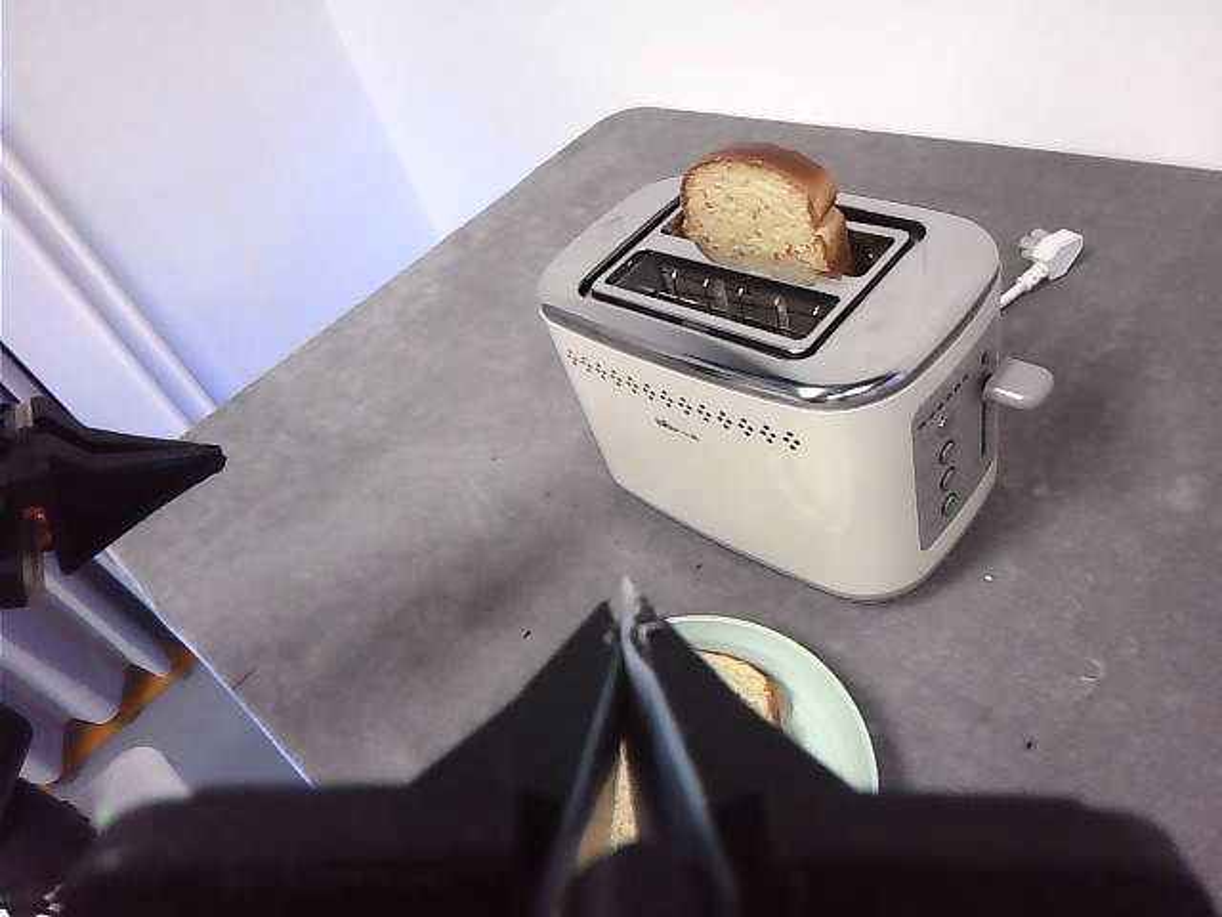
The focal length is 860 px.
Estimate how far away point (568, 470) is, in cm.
67.1
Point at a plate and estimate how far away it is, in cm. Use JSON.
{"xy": [831, 709], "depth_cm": 47.2}
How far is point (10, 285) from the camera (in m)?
1.194
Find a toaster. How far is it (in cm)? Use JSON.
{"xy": [764, 423], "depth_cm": 42.3}
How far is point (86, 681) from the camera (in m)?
1.562
